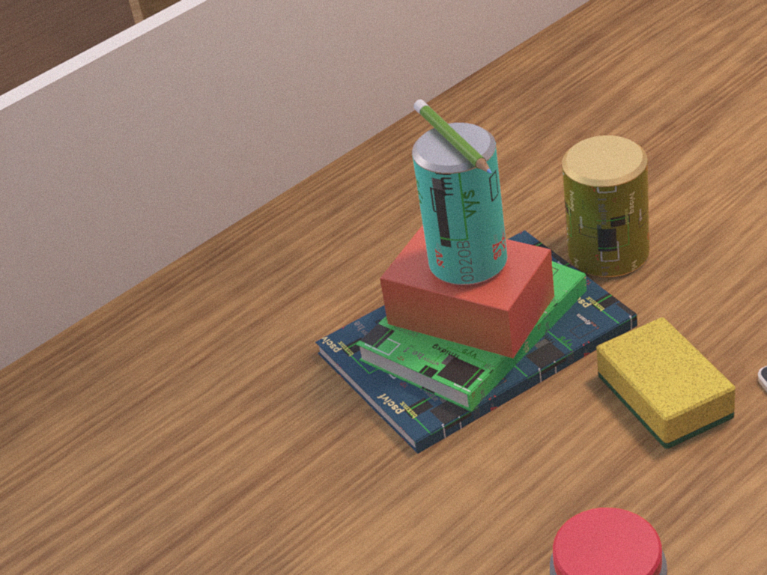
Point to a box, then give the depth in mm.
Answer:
(470, 308), 1174 mm

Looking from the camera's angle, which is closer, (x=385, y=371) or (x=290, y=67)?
(x=385, y=371)

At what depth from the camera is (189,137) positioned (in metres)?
1.36

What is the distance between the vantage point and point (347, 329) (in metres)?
1.27

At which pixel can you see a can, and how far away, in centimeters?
(607, 206), 124.4 centimeters

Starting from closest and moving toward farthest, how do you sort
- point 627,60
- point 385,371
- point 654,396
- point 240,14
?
point 654,396 < point 385,371 < point 240,14 < point 627,60

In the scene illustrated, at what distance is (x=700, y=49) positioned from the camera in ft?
5.14

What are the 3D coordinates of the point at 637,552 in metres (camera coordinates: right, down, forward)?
(0.166, 0.174, 0.941)

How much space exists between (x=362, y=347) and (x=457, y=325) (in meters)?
0.09

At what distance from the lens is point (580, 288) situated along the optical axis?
1.26 m

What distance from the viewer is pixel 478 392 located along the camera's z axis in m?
1.17

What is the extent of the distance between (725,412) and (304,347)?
1.227ft

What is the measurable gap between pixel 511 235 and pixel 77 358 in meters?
0.42

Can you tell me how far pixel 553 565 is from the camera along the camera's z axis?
96.4 centimetres

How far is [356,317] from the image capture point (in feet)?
4.28

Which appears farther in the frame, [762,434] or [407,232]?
[407,232]

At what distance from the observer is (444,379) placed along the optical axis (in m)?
1.18

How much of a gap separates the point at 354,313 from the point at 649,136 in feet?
1.23

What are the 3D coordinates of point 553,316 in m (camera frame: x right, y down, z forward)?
(0.146, 0.025, 1.235)
